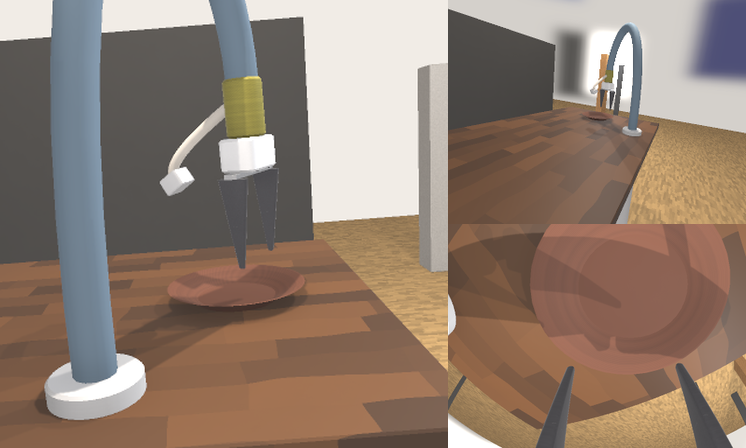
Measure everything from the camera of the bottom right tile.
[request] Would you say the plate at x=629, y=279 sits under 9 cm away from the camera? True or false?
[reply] false
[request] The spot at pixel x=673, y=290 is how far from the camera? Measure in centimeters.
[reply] 15.0 cm
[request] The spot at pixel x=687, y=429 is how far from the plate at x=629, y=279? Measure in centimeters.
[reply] 282.9 cm
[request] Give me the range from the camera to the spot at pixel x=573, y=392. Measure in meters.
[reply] 0.254 m
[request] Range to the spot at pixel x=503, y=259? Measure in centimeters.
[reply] 14.2 cm
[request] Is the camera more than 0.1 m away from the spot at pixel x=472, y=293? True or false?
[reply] true
